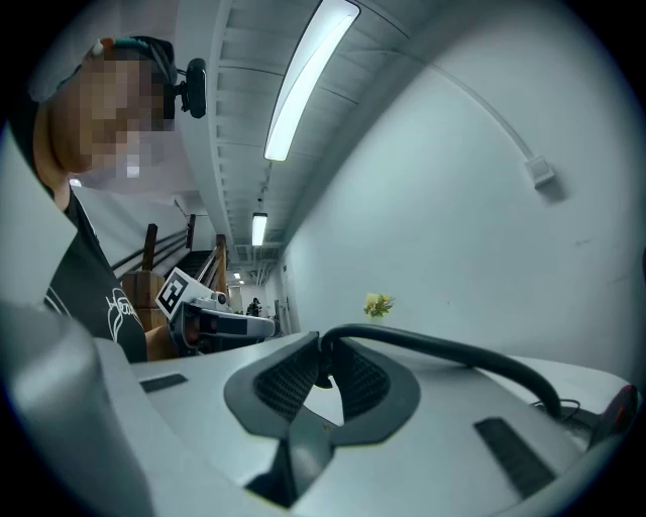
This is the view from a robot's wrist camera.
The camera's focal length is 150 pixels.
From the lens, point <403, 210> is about seventy-five centimetres away.
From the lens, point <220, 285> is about two hundred sixteen centimetres away.
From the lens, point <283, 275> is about three hundred fifty-five centimetres away.
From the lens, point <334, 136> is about one hundred thirty centimetres away.
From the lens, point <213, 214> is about one hundred eighty-five centimetres away.
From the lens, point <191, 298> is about seventeen centimetres away.
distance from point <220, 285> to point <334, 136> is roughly two hundred sixty centimetres
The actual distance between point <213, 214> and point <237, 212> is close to forty-eight centimetres.
